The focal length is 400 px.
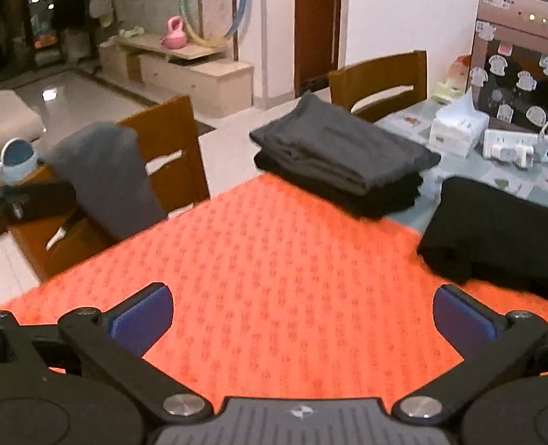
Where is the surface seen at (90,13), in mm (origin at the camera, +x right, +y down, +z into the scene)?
(-2259, -2454, 4080)

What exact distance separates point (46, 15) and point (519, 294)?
569.3 cm

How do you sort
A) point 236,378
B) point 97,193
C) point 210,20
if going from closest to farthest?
point 236,378 < point 97,193 < point 210,20

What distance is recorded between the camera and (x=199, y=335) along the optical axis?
0.466m

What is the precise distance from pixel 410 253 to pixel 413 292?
7.9 centimetres

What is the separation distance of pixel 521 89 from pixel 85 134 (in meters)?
0.946

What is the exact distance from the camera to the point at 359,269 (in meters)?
0.552

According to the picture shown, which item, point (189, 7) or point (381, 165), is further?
point (189, 7)

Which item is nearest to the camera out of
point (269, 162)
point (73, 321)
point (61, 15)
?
point (73, 321)

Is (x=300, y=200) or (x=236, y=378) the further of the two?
(x=300, y=200)

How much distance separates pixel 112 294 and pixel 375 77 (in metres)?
0.861

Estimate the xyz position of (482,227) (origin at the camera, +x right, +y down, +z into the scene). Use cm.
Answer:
(29.4, 1.1, 52.6)

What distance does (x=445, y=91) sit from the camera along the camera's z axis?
3.411 ft

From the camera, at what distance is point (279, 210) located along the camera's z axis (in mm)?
665

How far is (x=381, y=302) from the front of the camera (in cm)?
50.1

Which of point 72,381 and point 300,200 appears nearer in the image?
point 72,381

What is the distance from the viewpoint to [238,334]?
1.535 ft

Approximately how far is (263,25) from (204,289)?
2916 millimetres

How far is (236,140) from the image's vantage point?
2789 millimetres

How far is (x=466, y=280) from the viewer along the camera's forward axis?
514mm

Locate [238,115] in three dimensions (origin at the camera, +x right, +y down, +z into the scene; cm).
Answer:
(-28.5, -84.2, 315.0)

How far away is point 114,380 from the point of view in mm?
68

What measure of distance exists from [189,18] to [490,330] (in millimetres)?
4047
